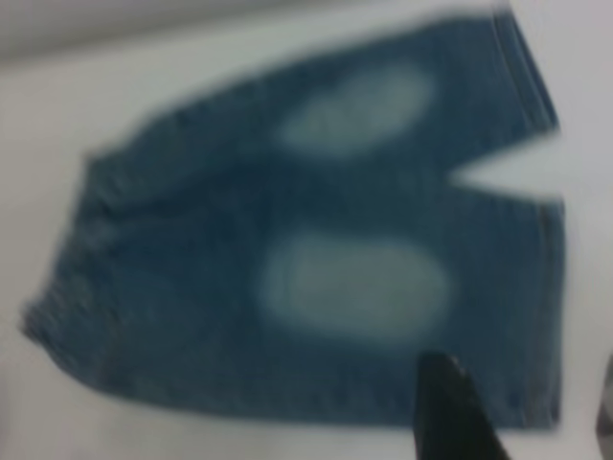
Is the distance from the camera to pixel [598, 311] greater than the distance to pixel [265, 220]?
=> no
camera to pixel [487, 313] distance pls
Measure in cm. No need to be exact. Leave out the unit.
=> 43
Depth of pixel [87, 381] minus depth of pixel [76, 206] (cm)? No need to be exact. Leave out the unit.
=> -13
